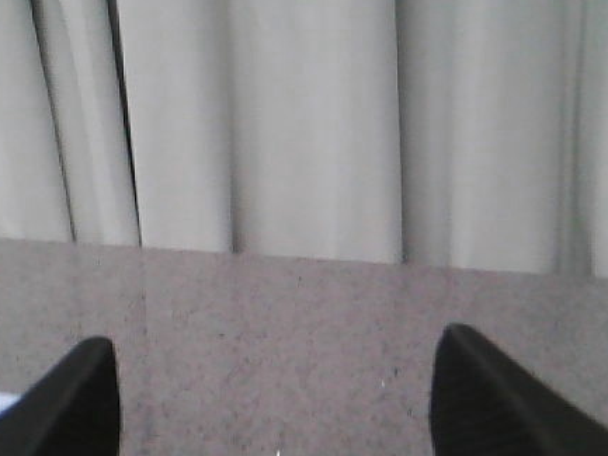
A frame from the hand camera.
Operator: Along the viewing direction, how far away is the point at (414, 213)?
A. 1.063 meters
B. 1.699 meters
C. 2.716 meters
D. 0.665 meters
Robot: D. 0.665 meters
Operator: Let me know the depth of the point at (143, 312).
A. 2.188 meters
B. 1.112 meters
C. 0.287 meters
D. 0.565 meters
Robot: D. 0.565 meters
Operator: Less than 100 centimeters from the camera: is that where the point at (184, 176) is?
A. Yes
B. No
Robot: A. Yes
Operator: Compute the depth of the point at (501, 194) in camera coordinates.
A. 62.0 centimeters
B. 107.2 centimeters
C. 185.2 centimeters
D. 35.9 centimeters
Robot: A. 62.0 centimeters
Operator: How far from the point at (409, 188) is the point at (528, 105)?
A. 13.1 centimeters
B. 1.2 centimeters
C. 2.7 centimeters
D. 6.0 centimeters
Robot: A. 13.1 centimeters
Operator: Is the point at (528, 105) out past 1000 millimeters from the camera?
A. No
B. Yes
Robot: A. No
